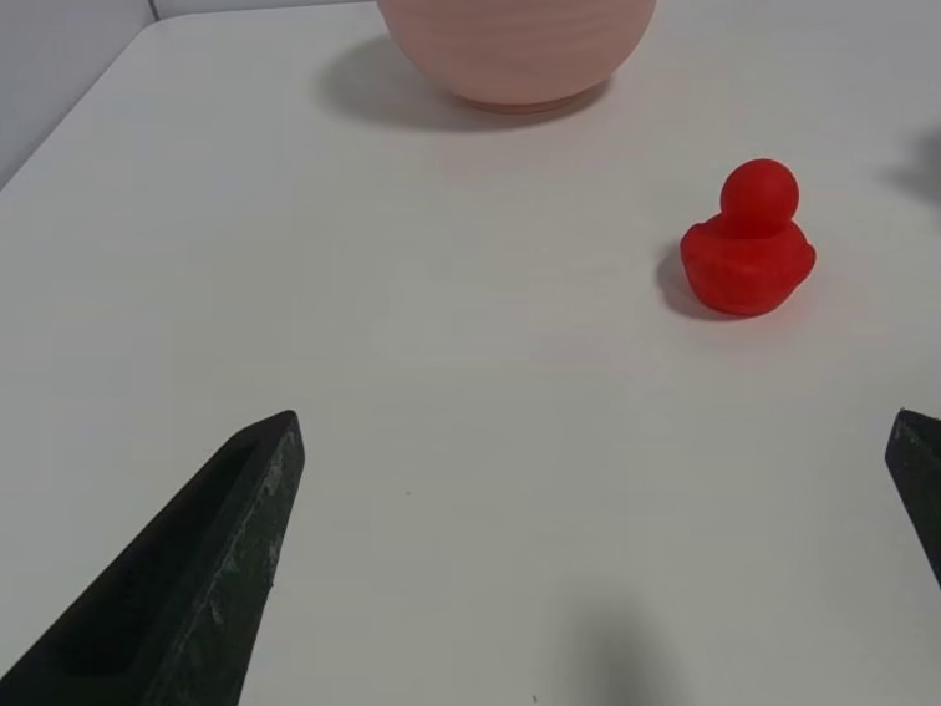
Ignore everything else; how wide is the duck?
4.7 centimetres
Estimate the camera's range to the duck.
26.0 centimetres
